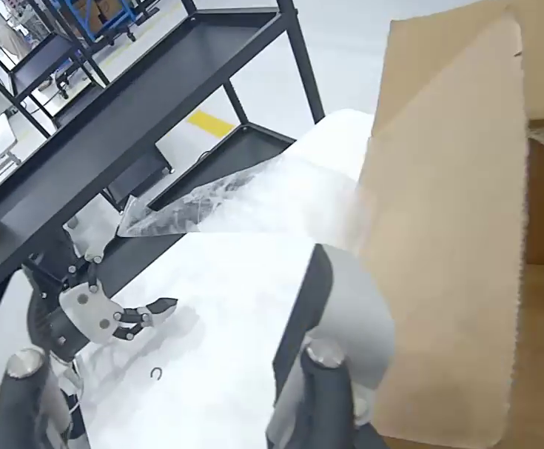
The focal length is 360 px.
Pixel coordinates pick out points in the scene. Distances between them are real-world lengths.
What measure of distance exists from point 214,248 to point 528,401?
14.62 inches

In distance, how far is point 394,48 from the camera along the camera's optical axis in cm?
34.2

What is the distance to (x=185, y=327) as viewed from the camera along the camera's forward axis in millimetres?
453

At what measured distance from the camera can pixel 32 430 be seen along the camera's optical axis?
0.197ft

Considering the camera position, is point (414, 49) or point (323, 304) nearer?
point (323, 304)

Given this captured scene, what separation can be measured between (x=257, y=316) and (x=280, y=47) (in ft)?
6.510

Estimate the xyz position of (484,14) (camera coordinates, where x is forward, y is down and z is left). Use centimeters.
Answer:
(32.5, -16.6, -16.8)

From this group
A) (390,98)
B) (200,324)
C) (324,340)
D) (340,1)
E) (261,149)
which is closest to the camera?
(324,340)

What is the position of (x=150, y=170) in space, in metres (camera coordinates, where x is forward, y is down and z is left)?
(1.566, -0.233, 0.550)

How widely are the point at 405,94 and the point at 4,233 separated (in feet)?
2.251

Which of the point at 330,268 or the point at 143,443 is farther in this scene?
the point at 143,443

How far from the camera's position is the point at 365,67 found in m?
1.683

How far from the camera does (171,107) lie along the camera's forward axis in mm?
615

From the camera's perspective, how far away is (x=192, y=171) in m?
1.011

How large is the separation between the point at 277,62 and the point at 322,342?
2.116m

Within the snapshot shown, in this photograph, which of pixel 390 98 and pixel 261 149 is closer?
pixel 390 98

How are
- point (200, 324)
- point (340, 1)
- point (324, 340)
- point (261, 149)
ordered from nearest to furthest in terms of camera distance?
point (324, 340) < point (200, 324) < point (261, 149) < point (340, 1)

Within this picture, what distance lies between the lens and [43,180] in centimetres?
67.7

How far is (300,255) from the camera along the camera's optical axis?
468mm

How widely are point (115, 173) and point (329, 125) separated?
36.0 cm

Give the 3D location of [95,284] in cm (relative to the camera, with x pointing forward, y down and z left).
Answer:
(36.8, 7.2, 19.8)

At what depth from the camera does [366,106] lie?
1.527 meters

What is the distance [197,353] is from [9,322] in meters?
0.371
